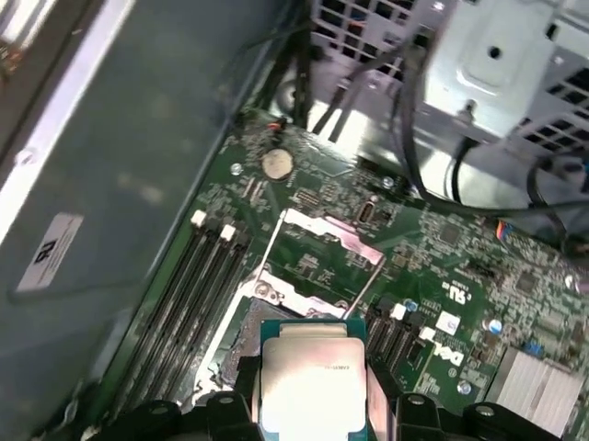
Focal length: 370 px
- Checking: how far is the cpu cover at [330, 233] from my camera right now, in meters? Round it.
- Looks like 0.24m.
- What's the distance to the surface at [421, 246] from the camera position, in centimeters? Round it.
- That's 24cm.
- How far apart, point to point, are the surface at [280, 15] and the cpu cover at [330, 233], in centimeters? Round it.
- Looks like 15cm.
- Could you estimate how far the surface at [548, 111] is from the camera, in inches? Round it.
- Its depth is about 8in.
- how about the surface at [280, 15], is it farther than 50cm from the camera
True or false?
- false
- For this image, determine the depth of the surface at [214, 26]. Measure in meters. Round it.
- Roughly 0.17m.
